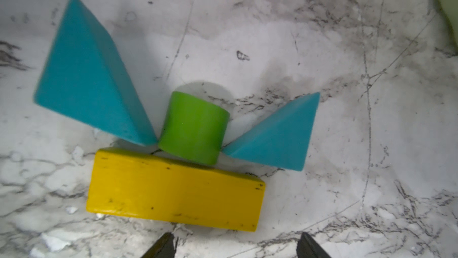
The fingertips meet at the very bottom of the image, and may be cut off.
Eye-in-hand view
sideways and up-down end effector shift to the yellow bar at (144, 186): Left by 4.7 centimeters / up by 3.4 centimeters
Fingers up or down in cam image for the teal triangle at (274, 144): Up
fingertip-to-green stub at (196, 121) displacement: Left by 2.2 centimeters / up by 6.0 centimeters / forward by 2.2 centimeters
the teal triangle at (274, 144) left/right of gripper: Right
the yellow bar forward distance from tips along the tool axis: 0.5 centimeters
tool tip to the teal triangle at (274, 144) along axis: 1.5 centimeters
